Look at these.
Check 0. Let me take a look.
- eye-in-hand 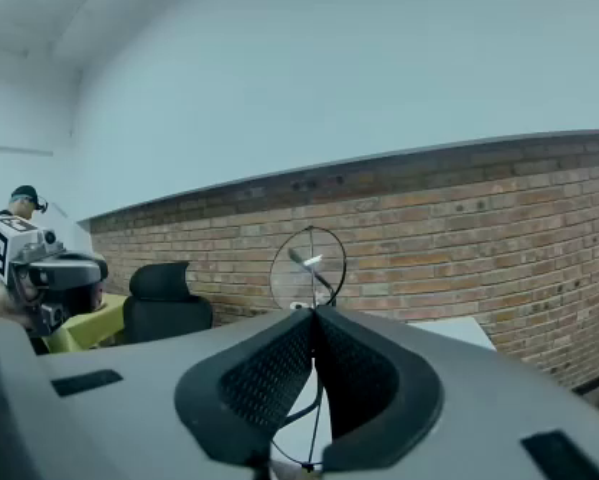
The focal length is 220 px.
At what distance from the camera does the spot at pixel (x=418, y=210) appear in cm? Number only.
75.2
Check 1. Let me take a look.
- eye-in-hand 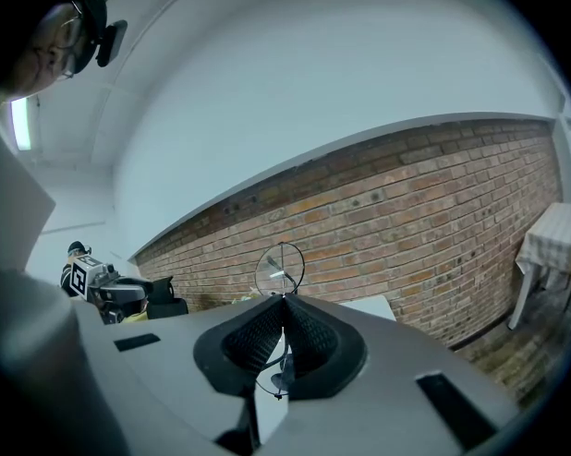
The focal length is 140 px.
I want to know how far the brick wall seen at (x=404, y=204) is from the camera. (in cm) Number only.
47.6
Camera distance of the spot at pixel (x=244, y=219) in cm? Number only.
73.2
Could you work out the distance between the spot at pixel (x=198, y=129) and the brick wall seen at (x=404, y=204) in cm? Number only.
105.5
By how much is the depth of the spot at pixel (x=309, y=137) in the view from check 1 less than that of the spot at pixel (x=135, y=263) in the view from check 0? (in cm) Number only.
105.6
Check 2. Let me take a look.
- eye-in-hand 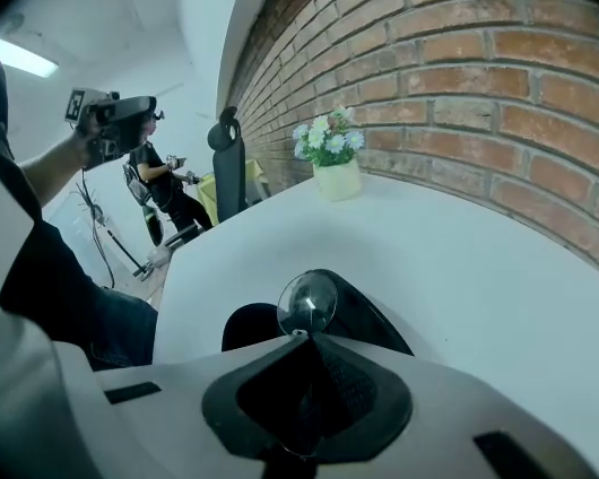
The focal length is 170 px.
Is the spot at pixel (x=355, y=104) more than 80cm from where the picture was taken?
No
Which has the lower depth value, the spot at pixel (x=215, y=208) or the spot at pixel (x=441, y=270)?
spot at pixel (x=441, y=270)
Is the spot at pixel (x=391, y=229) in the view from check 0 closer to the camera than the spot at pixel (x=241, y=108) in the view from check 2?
Yes
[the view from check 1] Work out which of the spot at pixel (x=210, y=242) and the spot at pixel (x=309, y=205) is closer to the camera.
spot at pixel (x=309, y=205)
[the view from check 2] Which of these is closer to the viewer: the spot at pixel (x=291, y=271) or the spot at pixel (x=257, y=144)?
spot at pixel (x=291, y=271)
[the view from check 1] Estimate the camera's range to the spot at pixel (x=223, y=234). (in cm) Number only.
80.0
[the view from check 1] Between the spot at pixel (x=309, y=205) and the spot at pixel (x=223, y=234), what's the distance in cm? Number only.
54.2
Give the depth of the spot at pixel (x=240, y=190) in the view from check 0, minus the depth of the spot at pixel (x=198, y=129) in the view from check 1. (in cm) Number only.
44.7
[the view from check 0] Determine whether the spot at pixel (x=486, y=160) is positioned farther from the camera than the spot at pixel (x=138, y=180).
No
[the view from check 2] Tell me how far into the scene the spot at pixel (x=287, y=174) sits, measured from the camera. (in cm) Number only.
109.5
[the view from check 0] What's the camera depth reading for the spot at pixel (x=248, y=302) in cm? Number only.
111.6
